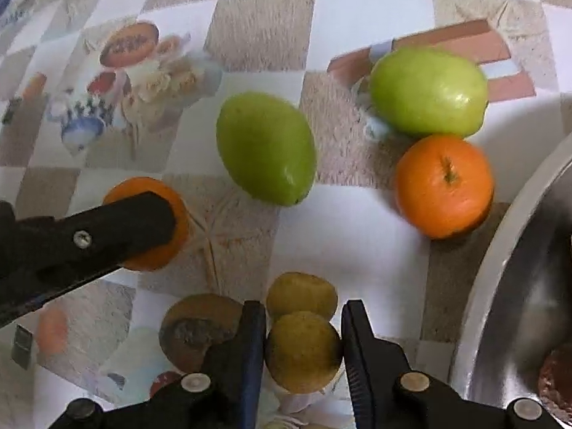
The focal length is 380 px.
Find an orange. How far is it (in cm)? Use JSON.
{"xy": [446, 185], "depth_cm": 12.6}
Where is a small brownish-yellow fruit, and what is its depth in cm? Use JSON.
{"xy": [302, 343], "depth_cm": 11.1}
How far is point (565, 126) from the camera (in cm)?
14.9
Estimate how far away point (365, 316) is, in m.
0.109
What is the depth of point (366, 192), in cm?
16.4
